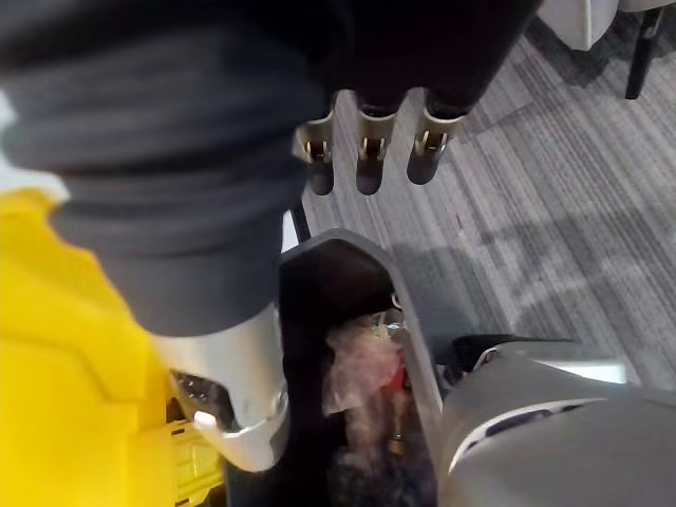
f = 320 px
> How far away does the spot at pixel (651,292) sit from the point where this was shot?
About 17.2 inches.
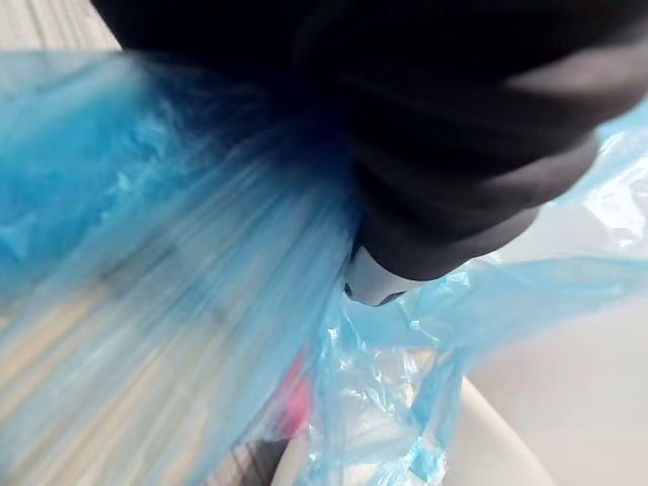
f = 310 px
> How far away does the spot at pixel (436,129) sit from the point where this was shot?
About 2.6 inches.
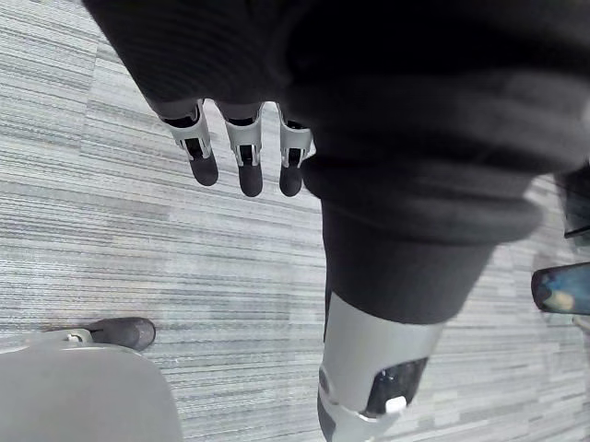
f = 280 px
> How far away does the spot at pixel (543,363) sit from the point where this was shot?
About 40.3 inches.
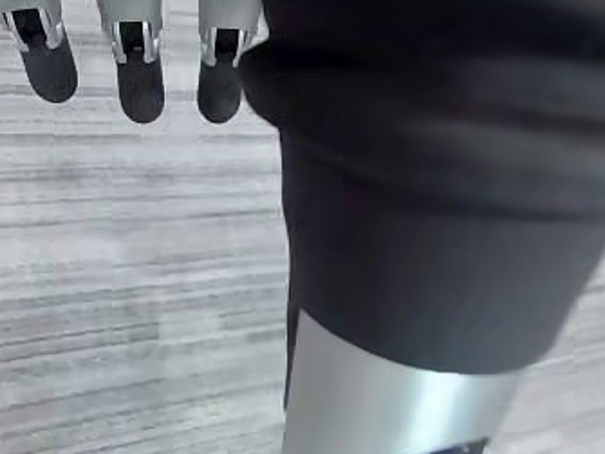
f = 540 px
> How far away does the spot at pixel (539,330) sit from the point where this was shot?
About 2.9 inches.
